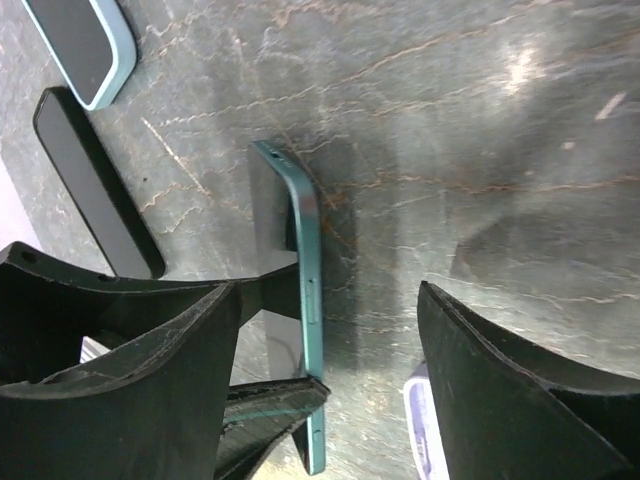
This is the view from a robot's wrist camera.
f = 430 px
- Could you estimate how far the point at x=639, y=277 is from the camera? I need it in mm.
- ~115 millimetres.
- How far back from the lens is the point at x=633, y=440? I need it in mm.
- ~47 millimetres.
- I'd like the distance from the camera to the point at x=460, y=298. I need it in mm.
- ~158 millimetres.
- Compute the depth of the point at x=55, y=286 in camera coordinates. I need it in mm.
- ~187 millimetres.
